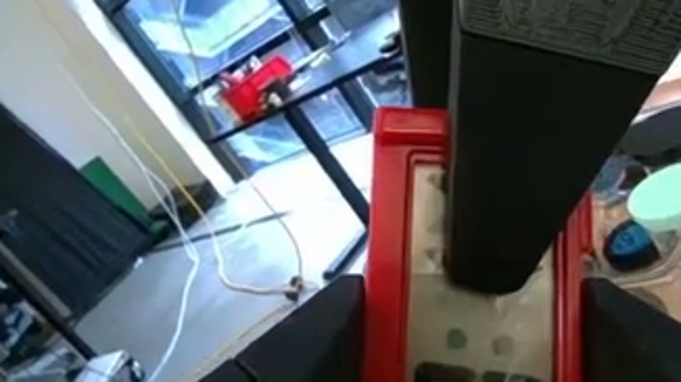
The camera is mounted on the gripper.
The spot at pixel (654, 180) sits 0.328 m from the camera.
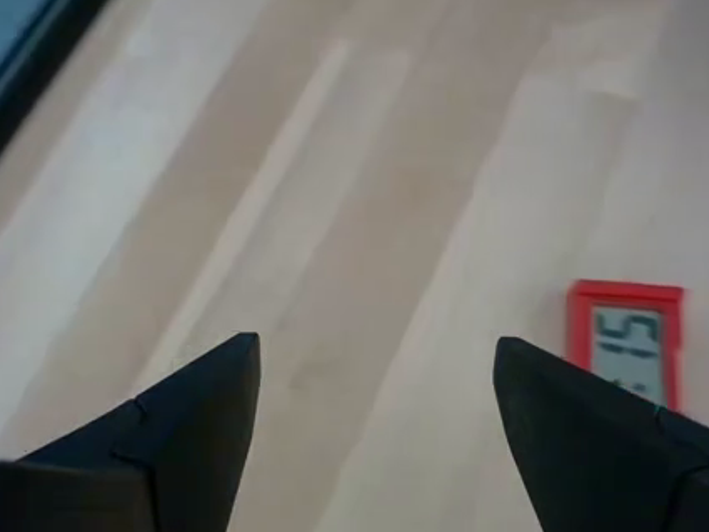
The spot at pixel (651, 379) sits 0.182 m from the camera.
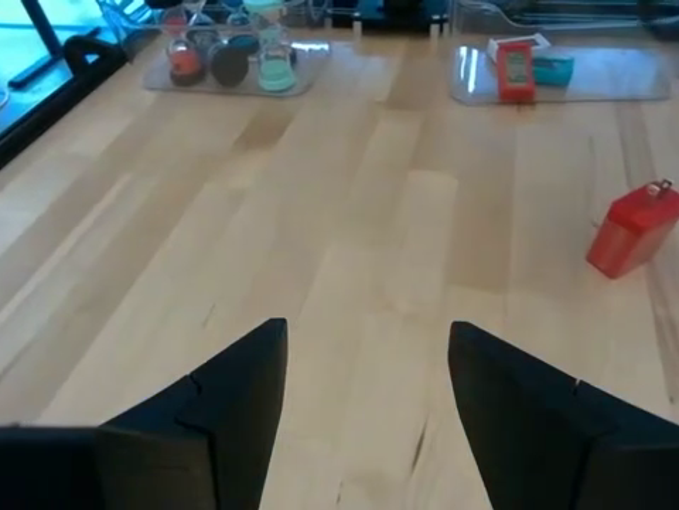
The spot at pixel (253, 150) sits 0.475 m from the camera.
